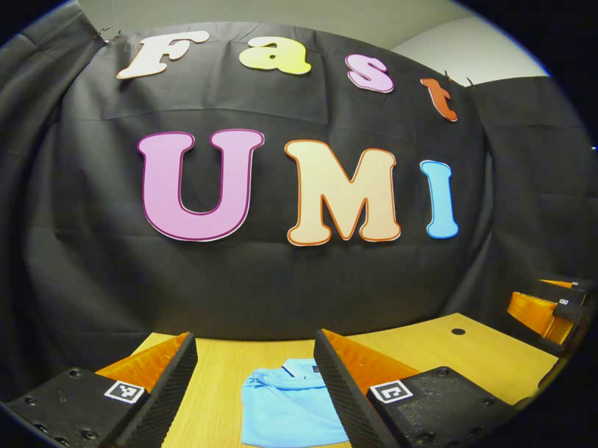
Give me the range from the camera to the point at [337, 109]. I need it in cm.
58.6 centimeters
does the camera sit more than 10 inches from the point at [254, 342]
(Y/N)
Y
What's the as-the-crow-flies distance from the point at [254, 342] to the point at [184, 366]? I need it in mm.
528 millimeters
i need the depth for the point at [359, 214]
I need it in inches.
22.9 inches
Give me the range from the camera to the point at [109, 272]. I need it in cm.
44.2 centimeters
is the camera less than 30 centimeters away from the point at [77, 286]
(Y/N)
N
